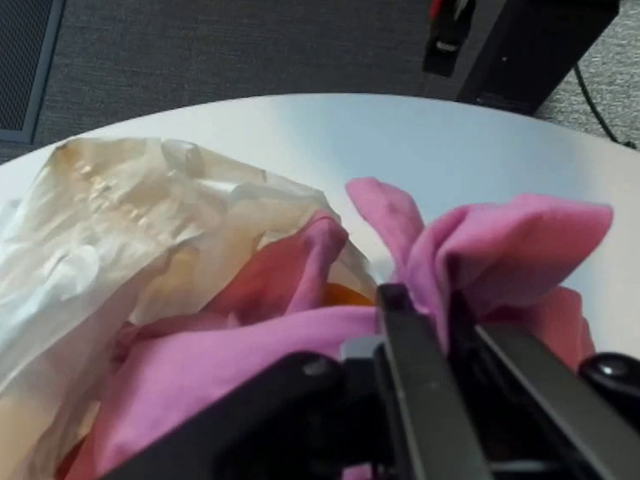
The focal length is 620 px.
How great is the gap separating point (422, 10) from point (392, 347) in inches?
51.11

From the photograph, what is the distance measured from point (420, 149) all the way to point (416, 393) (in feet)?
1.066

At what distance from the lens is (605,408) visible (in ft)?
0.325

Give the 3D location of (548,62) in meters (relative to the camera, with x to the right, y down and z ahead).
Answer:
(0.224, -0.175, 0.613)

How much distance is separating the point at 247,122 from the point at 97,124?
97.1 cm

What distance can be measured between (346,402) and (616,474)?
1.90 inches

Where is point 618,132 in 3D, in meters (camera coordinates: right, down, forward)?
(0.579, -0.208, 1.214)

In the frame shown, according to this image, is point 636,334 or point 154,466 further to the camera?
point 636,334

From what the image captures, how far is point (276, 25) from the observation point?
1.306 m

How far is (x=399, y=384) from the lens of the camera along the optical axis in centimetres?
10.8

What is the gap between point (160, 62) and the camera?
51.24 inches

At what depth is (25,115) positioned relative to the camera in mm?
1290

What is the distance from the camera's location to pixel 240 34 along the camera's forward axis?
1.306 metres

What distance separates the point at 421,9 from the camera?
1307 mm

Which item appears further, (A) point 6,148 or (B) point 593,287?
(A) point 6,148

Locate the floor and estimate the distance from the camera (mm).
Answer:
(137, 44), 1312 mm

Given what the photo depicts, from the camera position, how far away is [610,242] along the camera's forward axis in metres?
0.398
